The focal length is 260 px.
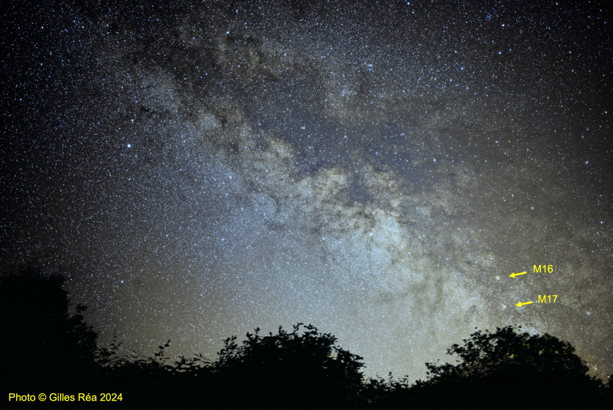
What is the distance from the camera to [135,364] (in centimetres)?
790

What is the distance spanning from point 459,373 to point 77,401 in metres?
11.2

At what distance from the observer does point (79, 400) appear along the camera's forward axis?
5.63 metres

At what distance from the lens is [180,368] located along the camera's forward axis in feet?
25.8

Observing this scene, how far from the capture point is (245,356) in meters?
8.74

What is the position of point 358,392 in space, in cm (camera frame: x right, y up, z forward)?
(179, -645, 909)

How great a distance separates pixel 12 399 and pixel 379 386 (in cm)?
998

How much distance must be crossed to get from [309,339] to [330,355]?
35.7 inches

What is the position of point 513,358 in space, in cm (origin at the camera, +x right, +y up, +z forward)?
(695, -515, 887)

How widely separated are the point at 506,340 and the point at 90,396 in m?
13.9

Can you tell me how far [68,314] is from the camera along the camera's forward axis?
11.3m

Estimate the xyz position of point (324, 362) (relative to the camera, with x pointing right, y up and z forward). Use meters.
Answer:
(0.63, -5.50, 9.22)

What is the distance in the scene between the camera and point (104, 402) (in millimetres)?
5734

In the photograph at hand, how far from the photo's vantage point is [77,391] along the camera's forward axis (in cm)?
590

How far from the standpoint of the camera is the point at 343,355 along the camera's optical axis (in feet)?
32.1

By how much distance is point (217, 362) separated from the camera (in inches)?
331

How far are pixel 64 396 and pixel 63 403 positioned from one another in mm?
242
